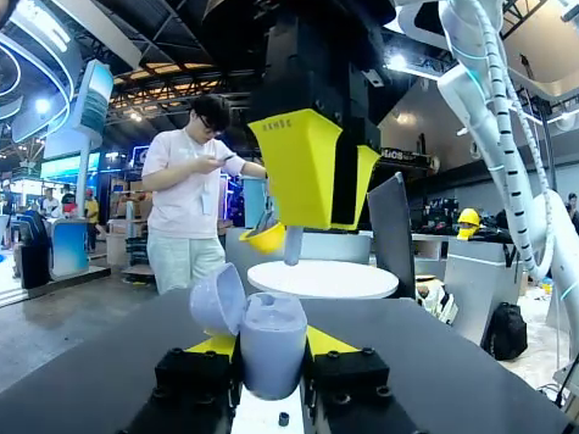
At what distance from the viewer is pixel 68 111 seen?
2.568 metres

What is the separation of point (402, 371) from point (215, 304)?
0.336m

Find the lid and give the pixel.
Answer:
(217,296)

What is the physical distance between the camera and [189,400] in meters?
0.059

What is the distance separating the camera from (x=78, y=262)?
242.5 centimetres

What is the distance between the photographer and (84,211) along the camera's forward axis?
2.754 metres

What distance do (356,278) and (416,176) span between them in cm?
572.9

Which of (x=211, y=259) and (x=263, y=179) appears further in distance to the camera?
(x=263, y=179)

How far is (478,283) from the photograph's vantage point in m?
1.485

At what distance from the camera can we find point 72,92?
249.3 cm

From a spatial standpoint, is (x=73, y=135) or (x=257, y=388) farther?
(x=73, y=135)

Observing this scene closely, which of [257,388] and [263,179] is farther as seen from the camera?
[263,179]

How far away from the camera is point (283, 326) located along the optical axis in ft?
0.287

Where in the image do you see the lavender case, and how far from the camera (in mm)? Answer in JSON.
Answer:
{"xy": [273, 329], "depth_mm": 85}

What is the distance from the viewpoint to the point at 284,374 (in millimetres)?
85

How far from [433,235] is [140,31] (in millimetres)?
5675

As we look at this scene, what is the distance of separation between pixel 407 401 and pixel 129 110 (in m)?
6.694

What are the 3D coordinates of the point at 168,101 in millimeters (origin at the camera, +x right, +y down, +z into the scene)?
(-2702, -2691, 4996)

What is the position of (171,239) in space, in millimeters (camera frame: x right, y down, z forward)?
(-518, 95, 1041)
